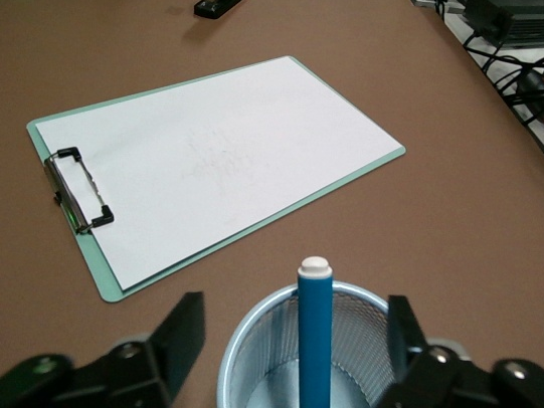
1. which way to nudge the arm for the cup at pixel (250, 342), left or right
left
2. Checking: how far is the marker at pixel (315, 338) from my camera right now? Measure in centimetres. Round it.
roughly 17 cm
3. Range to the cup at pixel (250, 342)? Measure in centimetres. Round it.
roughly 18 cm
